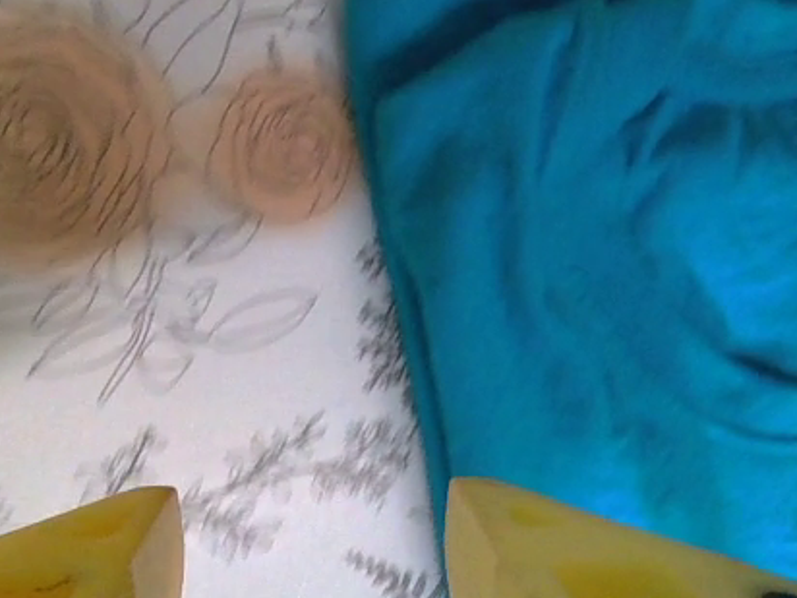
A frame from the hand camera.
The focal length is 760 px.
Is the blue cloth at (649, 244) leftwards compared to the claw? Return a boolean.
false
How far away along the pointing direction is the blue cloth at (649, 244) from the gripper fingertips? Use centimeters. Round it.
7 cm ahead.
